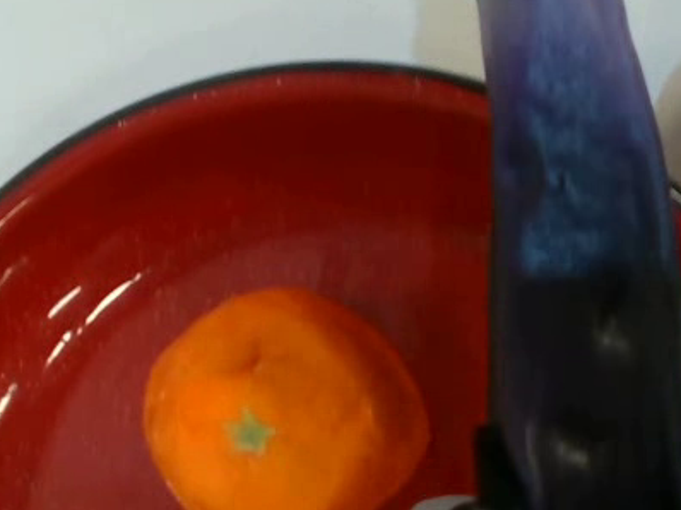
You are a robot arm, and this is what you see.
Q: distance the orange fruit at pixel 281,416 and pixel 113,392
A: The distance is about 0.074 m.
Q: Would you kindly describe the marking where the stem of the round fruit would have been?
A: There is a small, pale green, star-shaped mark on the fruit's skin.
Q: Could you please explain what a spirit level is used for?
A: A spirit level is used to check whether a surface is perfectly horizontal or vertical.
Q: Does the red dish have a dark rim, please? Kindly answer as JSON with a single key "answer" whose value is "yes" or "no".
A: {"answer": "yes"}
Q: Would you say the red plate at pixel 40,474 or the long purple eggplant at pixel 577,271 is farther from the camera?
A: the red plate
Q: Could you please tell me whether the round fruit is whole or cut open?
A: Whole and uncut
Q: i need the depth for the orange fruit at pixel 281,416
A: I'd say 0.234 m.
